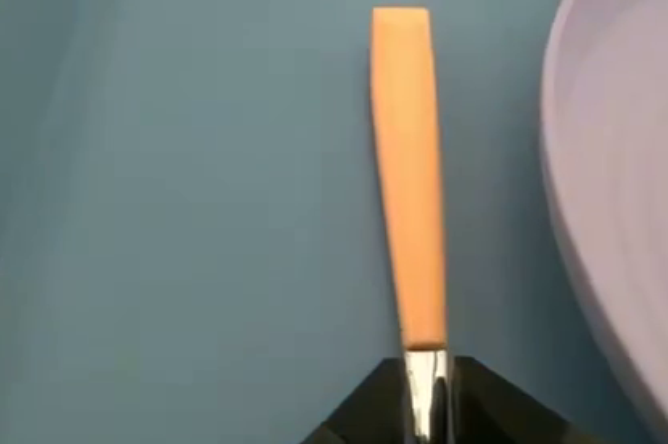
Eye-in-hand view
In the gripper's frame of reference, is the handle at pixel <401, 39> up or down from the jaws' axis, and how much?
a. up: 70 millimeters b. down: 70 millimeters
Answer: a
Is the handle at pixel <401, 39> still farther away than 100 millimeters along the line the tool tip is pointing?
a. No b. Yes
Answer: a
